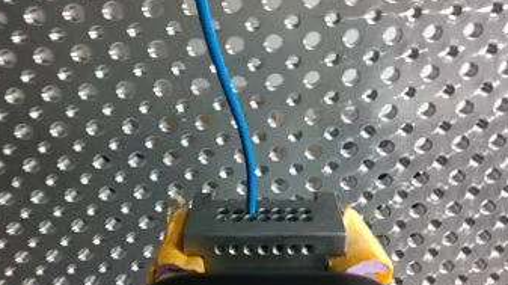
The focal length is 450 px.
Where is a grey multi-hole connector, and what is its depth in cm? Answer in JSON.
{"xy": [287, 237], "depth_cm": 11.5}
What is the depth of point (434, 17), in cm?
22.9
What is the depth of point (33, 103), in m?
0.247
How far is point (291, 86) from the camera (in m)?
0.242
